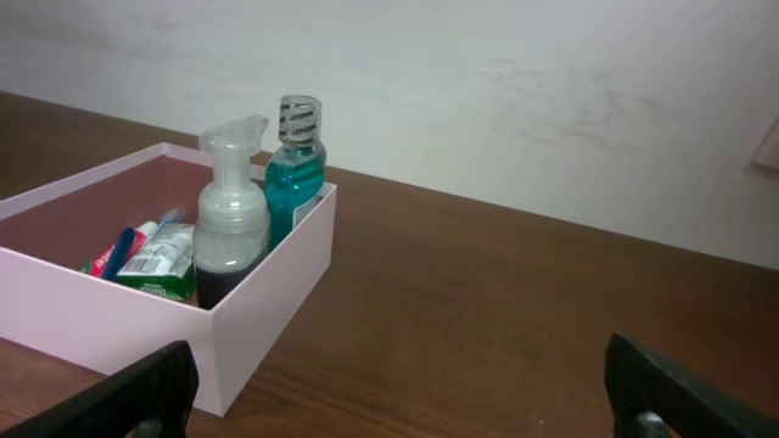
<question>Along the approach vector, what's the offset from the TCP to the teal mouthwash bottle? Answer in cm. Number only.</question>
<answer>21.6</answer>
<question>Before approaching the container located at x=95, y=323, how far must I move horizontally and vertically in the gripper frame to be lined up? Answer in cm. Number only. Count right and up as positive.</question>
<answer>(-17.8, -8.6)</answer>
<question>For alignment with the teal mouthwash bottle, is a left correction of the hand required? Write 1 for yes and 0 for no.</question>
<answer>1</answer>
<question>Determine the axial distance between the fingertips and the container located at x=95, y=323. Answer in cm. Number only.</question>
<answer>11.7</answer>
